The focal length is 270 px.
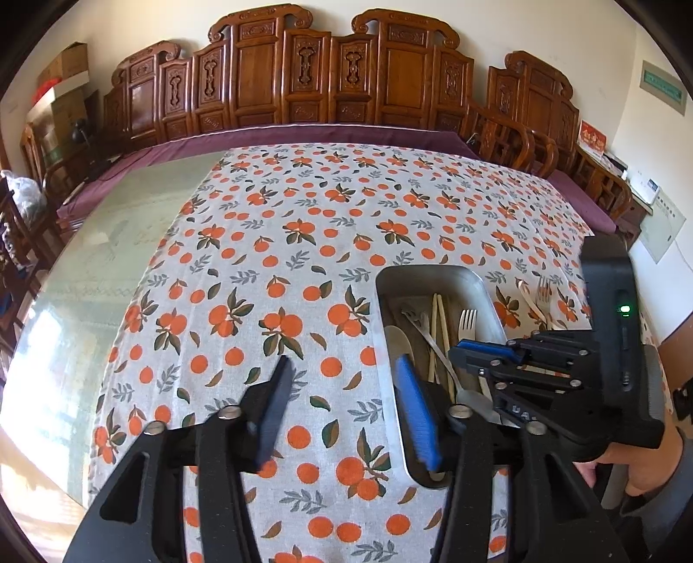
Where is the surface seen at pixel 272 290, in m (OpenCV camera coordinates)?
(-0.087, -0.005, 0.309)

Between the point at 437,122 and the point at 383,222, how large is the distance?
1.07 metres

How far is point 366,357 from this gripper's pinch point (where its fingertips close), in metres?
0.14

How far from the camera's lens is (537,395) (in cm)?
11.8

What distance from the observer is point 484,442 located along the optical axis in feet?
0.20

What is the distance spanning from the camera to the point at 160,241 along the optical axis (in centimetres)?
35.9

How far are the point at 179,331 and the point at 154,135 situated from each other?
1479 millimetres

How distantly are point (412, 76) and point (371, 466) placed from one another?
1.42m

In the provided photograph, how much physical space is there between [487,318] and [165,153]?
136.3cm

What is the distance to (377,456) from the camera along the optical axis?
0.20m

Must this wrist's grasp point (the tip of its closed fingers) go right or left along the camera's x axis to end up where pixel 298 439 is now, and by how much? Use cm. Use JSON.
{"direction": "left", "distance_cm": 4.2}

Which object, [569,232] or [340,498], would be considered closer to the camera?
[340,498]

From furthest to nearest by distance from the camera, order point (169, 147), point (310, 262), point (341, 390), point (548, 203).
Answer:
point (169, 147)
point (548, 203)
point (310, 262)
point (341, 390)

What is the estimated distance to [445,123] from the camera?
106.3 cm

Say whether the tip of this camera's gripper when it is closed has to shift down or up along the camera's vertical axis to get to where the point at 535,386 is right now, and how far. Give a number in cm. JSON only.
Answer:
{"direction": "down", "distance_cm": 2.2}

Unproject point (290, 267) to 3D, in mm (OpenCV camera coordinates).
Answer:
(-71, -34, 333)

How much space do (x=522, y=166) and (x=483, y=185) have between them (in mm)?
386

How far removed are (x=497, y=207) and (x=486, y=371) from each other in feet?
1.45

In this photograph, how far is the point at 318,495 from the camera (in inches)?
7.02

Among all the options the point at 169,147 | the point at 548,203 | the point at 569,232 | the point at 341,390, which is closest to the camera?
the point at 341,390

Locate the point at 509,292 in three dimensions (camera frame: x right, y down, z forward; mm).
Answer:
(231, -4, 328)

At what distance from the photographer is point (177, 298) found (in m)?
0.29

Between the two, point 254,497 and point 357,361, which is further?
point 357,361

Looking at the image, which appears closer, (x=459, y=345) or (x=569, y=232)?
(x=459, y=345)

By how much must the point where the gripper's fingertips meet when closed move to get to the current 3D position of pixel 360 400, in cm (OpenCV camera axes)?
(1.3, 6.4, 10.5)

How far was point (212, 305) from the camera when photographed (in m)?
0.29

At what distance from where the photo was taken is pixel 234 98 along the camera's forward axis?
3.139 feet
